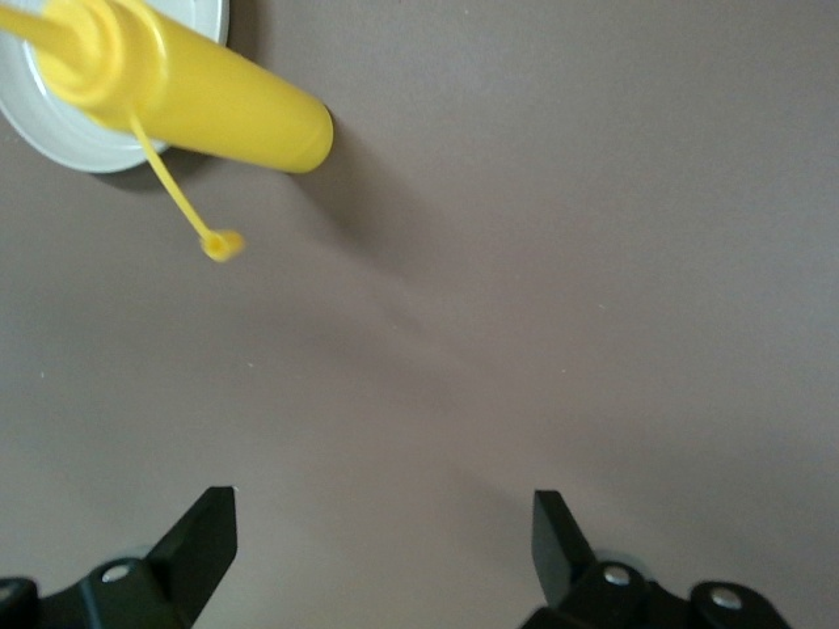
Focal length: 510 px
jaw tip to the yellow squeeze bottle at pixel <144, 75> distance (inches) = 7
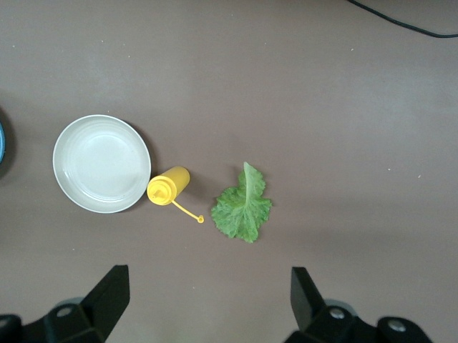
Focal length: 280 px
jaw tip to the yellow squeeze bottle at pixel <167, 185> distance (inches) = 11
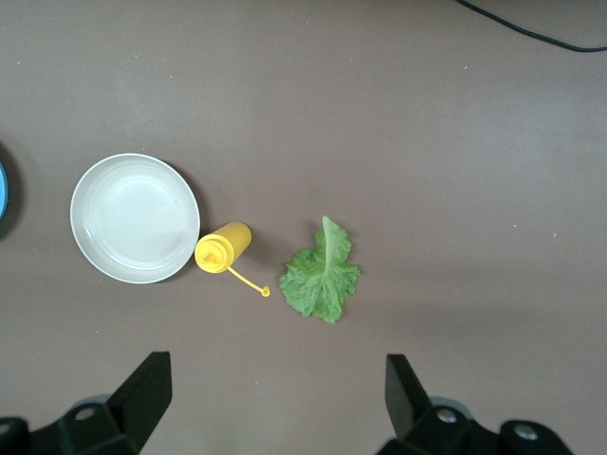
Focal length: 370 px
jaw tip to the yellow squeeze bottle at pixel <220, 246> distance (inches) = 11
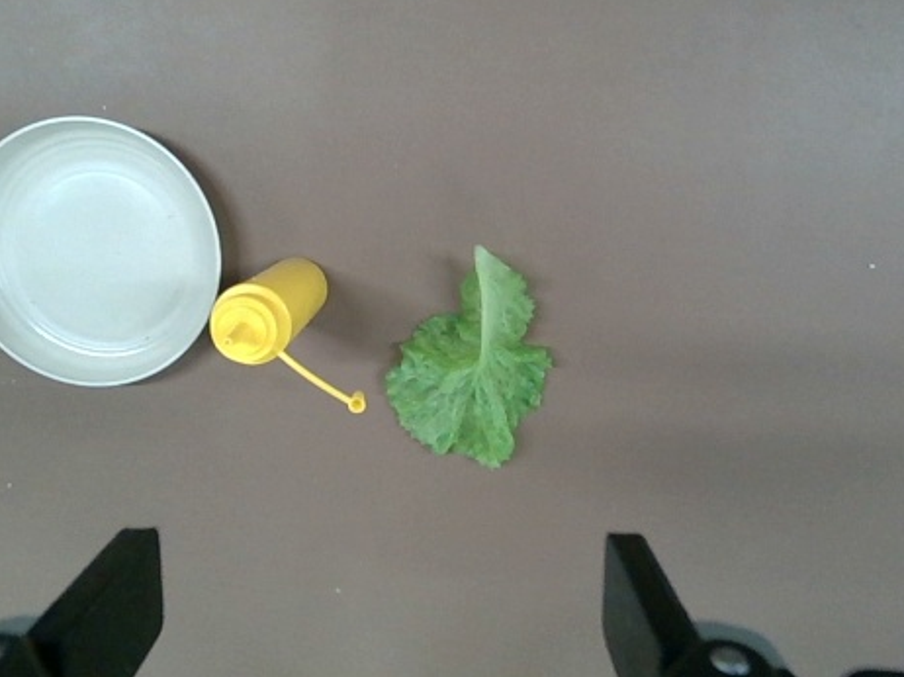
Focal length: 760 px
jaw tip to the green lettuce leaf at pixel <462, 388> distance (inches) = 16
